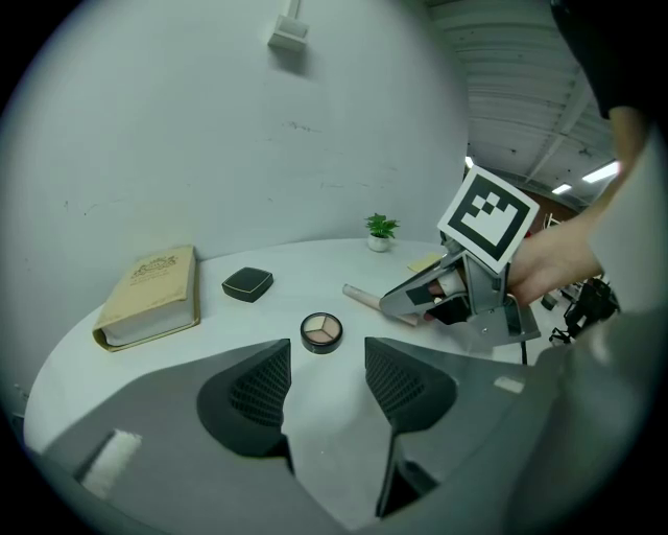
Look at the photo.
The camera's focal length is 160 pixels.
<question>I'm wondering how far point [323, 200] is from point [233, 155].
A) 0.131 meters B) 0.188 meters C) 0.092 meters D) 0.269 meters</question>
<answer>D</answer>
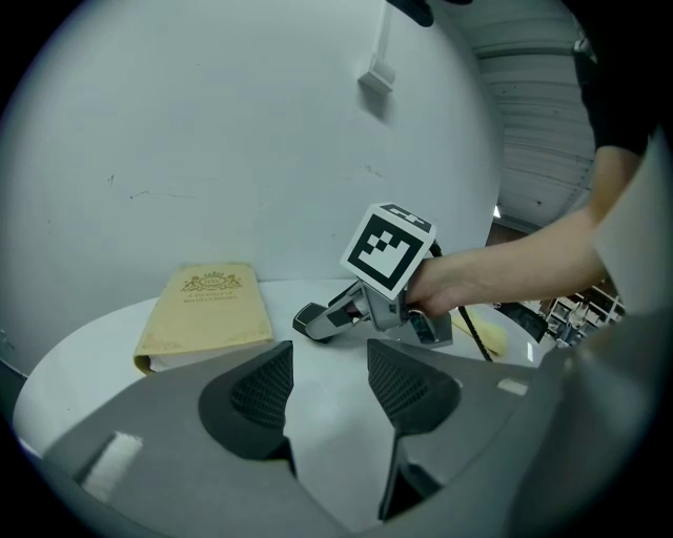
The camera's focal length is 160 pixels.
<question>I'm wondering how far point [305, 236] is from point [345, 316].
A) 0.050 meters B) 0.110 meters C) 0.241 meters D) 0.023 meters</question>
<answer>C</answer>
